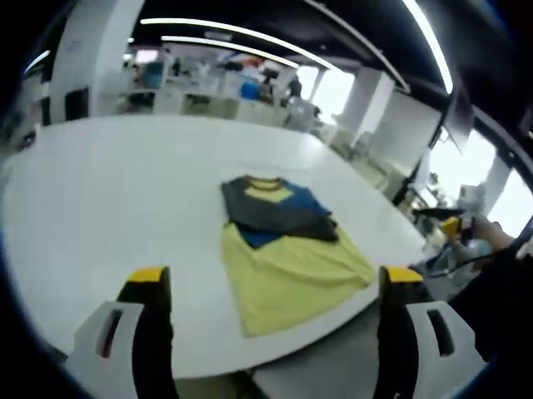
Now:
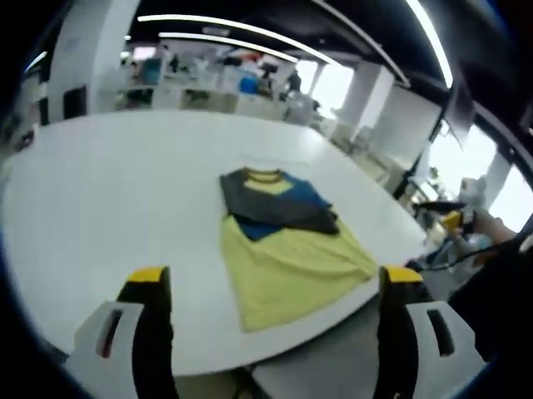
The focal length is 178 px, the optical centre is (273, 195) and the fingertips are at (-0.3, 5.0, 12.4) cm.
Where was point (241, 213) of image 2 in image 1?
[242, 220]
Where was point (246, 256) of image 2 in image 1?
[246, 263]
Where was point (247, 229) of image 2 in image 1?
[248, 237]
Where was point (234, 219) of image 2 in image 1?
[235, 227]
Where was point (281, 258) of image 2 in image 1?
[281, 265]
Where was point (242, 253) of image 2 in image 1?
[243, 261]
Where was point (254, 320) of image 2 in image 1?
[253, 326]
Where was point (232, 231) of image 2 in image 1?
[233, 239]
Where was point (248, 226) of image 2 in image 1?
[249, 234]
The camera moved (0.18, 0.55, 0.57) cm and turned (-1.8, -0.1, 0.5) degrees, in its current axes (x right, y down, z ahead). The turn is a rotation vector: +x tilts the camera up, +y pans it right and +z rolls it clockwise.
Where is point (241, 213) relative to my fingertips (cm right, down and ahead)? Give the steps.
Same point in image 1: (242, 220)
Lens distortion: small
With the camera's turn undone = (242, 220) rotated by (1.8, 0.1, -0.5) degrees = (243, 215)
Parallax in x = 243 − 241 = 2 px, too small to triangulate
Depth ≈ 38.3 cm
Right of the camera = (x − centre x) × depth ÷ focal length = (241 − 273) × 38.3 ÷ 178 = -6.9 cm
Down from the camera = (y − centre y) × depth ÷ focal length = (213 − 195) × 38.3 ÷ 178 = 3.9 cm
Offset = (right, down, depth) − fingertips = (-6.9, 3.9, 38.3) − (-0.3, 5.0, 12.4) = (-6.6, -1.1, 25.9) cm
Between the fingers? no
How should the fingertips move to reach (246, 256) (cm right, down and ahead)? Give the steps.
Same point in image 1: (246, 263)
Lens distortion: small
With the camera's turn undone = (246, 263) rotated by (1.8, 0.1, -0.5) degrees = (247, 257)
Parallax in x = 247 − 246 = 1 px, too small to triangulate
Depth ≈ 31.8 cm
Right of the camera ≈ -5.1 cm
Down from the camera ≈ 11.5 cm
Offset = (right, down, depth) − fingertips = (-5.1, 11.5, 31.8) − (-0.3, 5.0, 12.4) = (-4.8, 6.5, 19.4) cm
Between the fingers? no
